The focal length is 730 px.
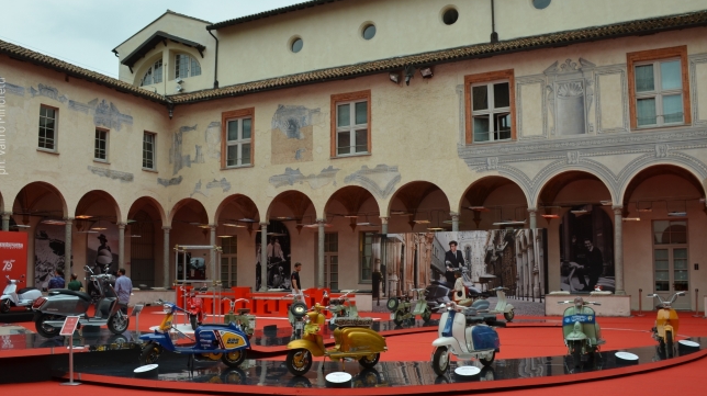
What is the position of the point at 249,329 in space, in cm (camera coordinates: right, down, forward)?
(-198, 251, 1401)

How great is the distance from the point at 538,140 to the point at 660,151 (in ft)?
11.1

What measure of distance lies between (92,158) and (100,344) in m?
14.2

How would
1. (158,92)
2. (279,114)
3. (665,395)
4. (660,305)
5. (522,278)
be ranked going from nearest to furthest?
(665,395), (660,305), (522,278), (279,114), (158,92)

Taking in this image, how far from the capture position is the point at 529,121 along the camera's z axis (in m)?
21.8

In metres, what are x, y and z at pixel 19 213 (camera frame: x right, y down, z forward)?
(-11.74, 0.54, 25.84)

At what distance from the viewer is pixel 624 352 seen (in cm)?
1116

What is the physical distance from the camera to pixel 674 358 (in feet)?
35.9

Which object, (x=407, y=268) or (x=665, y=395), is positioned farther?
(x=407, y=268)

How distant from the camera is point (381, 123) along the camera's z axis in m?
24.2

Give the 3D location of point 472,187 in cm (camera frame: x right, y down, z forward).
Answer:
(393, -36, 2419)

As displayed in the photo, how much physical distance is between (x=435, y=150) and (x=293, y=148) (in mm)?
5396

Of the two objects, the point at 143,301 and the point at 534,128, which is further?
the point at 143,301

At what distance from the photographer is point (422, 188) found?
26.0m

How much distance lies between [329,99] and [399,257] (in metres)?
6.11

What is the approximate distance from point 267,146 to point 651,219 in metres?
13.2

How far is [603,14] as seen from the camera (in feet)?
76.1

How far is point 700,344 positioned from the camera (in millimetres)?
12641

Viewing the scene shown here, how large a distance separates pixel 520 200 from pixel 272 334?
12514mm

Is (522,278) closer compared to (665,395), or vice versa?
(665,395)

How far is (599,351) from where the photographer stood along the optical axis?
12.1m

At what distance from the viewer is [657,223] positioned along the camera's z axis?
76.6 ft

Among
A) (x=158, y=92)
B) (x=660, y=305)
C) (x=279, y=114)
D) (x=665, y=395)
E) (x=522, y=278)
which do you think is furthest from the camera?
(x=158, y=92)
